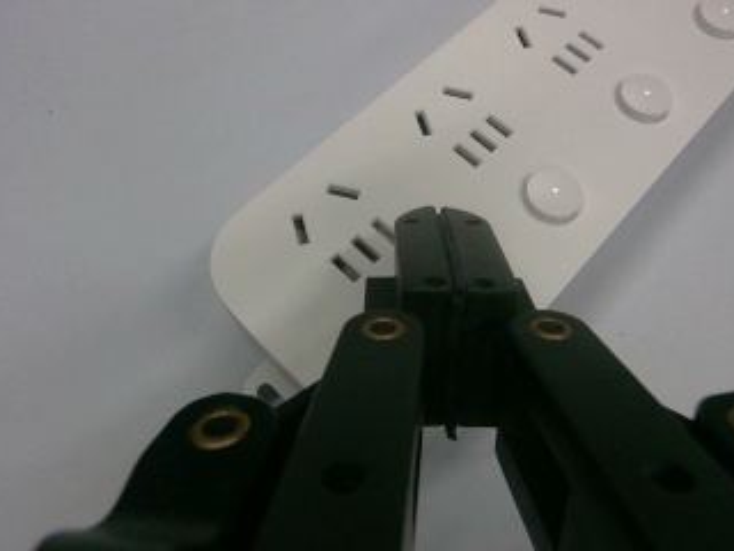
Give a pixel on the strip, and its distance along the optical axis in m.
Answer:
(514, 148), 0.126 m

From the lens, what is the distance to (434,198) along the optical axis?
0.397 ft

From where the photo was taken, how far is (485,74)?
0.442 feet

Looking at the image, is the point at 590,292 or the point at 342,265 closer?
the point at 342,265

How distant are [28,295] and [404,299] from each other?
12.0 cm

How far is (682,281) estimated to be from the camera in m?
0.144

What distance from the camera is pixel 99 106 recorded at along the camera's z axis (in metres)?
0.171

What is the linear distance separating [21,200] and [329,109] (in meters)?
0.098

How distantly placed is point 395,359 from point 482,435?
72 mm

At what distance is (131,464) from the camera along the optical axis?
129 mm

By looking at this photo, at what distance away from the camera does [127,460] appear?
5.11 inches

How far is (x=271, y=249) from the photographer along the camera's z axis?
0.383 ft

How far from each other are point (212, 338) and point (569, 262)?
0.096 metres

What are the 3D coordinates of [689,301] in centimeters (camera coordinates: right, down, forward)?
(9.7, 0.8, 14.2)

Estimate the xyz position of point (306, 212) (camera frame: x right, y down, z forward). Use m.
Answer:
(-0.014, -0.015, 0.120)

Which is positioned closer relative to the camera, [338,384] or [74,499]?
[338,384]

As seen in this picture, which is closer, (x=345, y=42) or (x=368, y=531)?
(x=368, y=531)

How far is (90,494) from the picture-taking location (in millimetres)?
127
